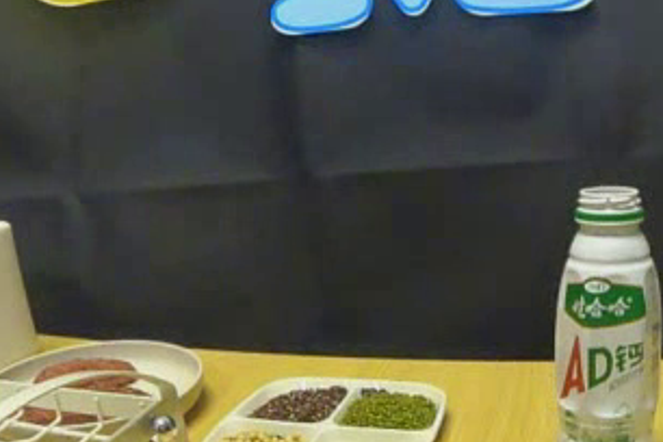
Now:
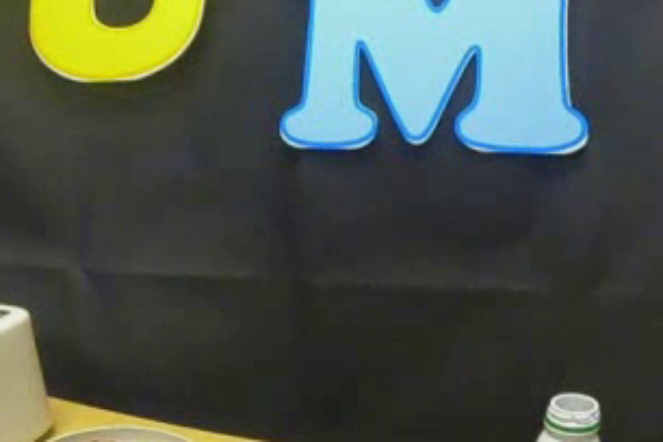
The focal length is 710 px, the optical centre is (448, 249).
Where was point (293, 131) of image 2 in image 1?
[285, 18]
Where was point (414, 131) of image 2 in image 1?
[411, 2]
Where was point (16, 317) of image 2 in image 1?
out of view
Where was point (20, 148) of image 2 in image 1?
[11, 79]
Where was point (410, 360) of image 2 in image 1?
[433, 255]
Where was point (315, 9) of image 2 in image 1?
out of view
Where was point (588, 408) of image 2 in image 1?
[625, 193]
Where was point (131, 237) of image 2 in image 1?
[125, 153]
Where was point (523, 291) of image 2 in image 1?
[549, 164]
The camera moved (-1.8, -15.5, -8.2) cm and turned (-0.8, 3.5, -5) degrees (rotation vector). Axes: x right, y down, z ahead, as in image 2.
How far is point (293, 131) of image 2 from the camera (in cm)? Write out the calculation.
Match in image 1: (285, 18)
Lens distortion: too large to triangulate
Estimated depth: about 78.8 cm
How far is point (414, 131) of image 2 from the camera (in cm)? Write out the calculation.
Match in image 1: (411, 2)
Lens distortion: too large to triangulate
Estimated depth: about 77.9 cm
